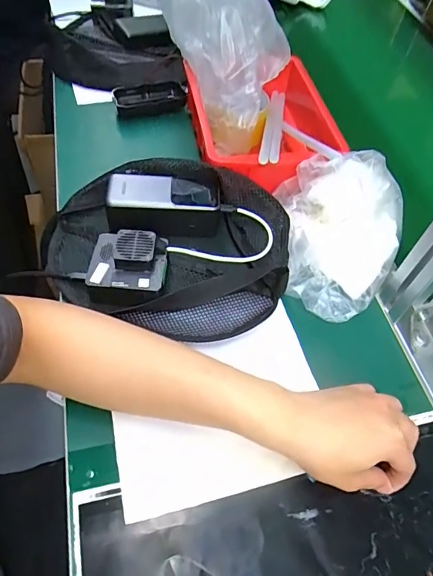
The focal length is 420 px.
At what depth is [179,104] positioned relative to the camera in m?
0.651

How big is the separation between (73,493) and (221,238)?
309 mm

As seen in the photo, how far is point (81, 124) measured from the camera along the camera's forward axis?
0.665 metres

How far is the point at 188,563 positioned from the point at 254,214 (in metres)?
0.351

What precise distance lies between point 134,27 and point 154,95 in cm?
20.9

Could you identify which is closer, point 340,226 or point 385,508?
point 385,508

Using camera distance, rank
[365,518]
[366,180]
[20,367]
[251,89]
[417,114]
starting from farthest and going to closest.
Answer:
[417,114]
[251,89]
[366,180]
[365,518]
[20,367]

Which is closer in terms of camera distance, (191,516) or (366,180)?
(191,516)

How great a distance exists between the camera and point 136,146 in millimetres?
667

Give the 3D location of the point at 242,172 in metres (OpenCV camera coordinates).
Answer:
(0.031, -0.140, 0.511)

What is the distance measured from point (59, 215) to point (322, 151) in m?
0.322

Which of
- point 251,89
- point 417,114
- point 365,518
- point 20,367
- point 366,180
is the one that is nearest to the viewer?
point 20,367

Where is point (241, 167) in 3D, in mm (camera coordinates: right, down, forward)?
(30, -144, 506)

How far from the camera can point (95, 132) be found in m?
0.660

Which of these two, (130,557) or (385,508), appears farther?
(385,508)

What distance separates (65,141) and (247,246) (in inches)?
14.42

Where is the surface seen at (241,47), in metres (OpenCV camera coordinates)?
(0.030, -0.293, 0.513)

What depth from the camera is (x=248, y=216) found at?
50.3 cm

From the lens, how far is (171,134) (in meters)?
0.659

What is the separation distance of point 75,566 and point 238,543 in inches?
4.94

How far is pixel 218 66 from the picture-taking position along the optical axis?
51.8cm

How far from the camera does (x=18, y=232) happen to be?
4.443ft

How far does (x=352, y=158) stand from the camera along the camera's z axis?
47.6 centimetres
